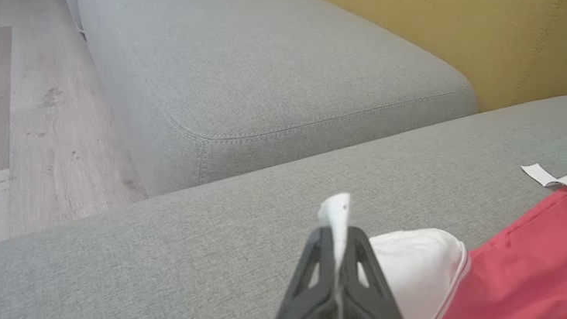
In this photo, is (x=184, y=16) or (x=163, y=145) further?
(x=184, y=16)

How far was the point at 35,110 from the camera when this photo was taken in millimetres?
1239

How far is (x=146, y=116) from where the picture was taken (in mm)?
583

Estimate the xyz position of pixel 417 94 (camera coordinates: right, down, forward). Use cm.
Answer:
(21.5, -10.6, 60.5)

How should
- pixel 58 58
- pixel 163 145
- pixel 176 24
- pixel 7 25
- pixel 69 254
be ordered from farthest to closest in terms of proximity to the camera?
1. pixel 7 25
2. pixel 58 58
3. pixel 176 24
4. pixel 163 145
5. pixel 69 254

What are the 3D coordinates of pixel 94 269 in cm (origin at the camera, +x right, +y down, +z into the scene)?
(-12.6, 7.4, 26.4)

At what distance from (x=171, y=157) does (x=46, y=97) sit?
1008 mm

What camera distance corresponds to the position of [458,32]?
2.446 feet

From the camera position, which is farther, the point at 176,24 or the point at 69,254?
the point at 176,24

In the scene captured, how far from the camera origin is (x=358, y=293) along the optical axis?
0.076 meters

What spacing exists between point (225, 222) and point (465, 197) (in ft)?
0.668

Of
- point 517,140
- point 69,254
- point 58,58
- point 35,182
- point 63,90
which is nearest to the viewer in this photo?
point 69,254

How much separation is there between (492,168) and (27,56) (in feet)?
5.714

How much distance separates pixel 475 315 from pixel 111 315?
8.56 inches

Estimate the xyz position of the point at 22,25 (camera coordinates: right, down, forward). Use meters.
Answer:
(-1.156, -0.591, 1.905)

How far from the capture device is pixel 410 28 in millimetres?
860

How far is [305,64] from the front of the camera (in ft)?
2.012

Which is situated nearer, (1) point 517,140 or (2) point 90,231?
(2) point 90,231

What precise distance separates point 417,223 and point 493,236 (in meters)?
0.058

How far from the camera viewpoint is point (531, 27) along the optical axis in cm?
62.3

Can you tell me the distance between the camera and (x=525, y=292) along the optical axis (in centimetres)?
21.4

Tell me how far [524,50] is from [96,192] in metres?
0.935

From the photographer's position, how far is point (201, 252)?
27.0 cm
